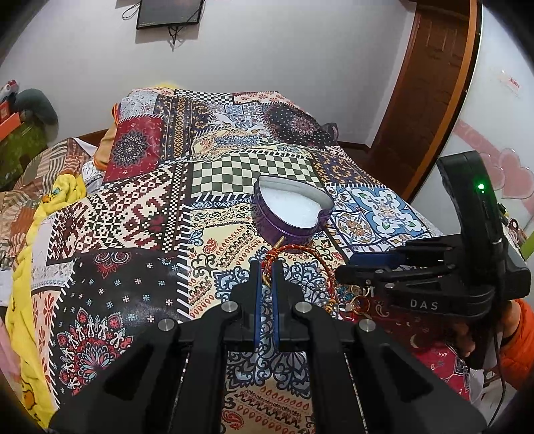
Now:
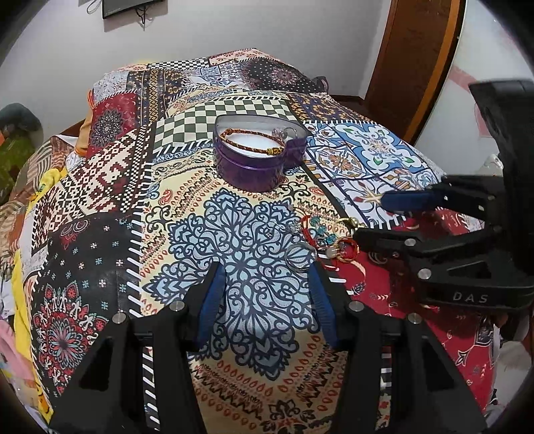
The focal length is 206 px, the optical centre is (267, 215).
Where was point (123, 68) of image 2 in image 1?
[152, 89]
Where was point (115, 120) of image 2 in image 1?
[139, 142]
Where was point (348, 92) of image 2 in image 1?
[356, 139]
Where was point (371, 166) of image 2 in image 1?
[380, 230]
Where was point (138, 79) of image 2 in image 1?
[166, 106]
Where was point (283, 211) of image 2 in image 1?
[312, 272]
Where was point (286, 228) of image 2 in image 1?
[315, 286]
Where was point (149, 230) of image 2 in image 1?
[195, 275]
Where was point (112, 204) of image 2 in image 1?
[154, 242]
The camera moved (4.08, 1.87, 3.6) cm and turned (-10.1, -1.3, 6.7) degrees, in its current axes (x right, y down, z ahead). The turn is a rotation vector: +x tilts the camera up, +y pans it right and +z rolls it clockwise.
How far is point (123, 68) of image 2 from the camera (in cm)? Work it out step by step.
Match in image 1: (152, 89)
Lens distortion: too large to triangulate
Depth: about 44.3 cm
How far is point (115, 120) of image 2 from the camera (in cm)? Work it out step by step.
Match in image 1: (139, 142)
Lens distortion: too large to triangulate
Depth: about 38.8 cm
